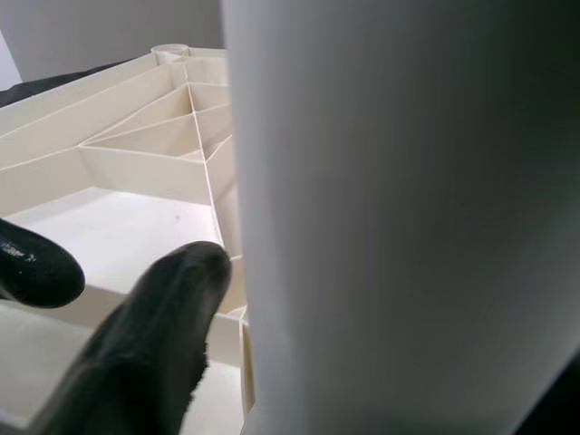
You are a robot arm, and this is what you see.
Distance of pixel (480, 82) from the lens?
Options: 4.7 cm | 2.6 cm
4.7 cm
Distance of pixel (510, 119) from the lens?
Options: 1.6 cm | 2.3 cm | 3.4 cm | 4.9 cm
4.9 cm
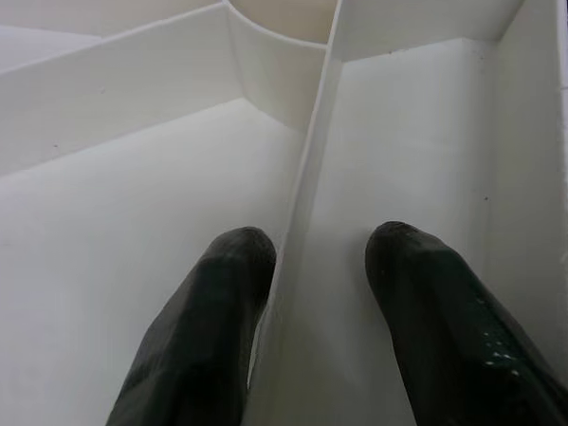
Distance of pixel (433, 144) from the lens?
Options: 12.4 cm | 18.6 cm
12.4 cm
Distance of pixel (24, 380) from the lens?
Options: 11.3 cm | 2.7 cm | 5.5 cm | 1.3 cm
11.3 cm
